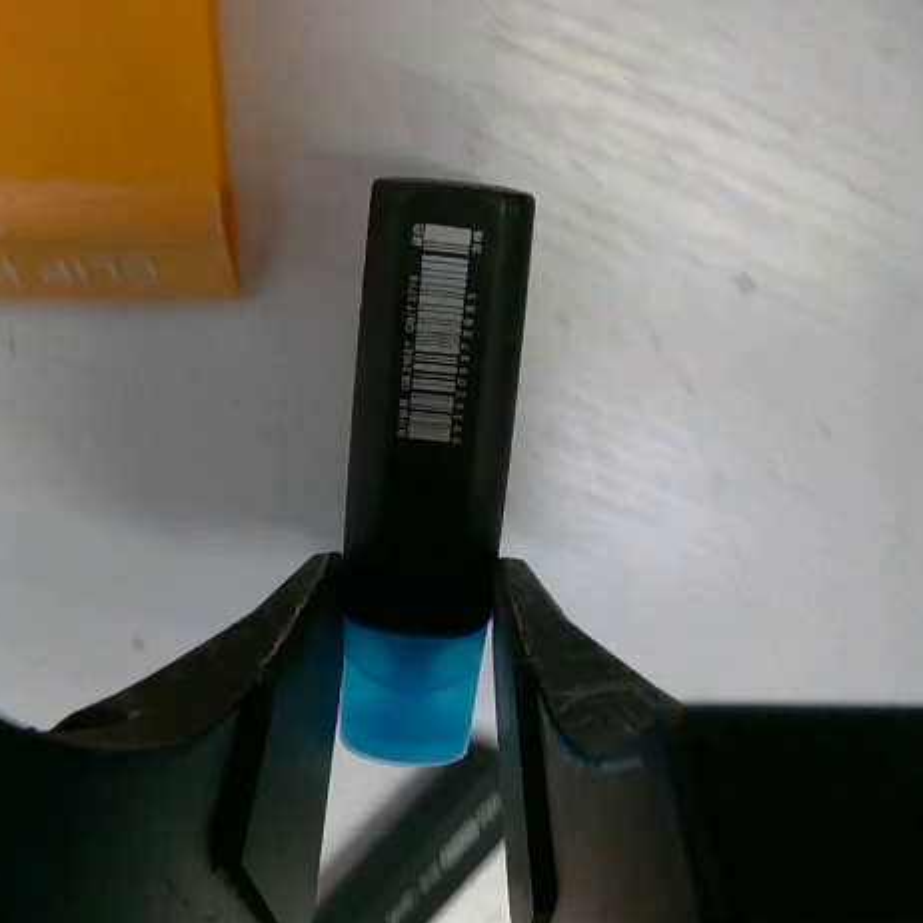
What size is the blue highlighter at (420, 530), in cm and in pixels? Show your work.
Actual span: about 10.3 cm
Opposite edges: (398, 764), (455, 185)
Span in pixels = sqrt((455 - 398)^2 + (764 - 185)^2) = 582 px
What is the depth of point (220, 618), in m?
0.177
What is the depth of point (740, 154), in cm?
14.4
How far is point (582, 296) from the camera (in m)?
0.153
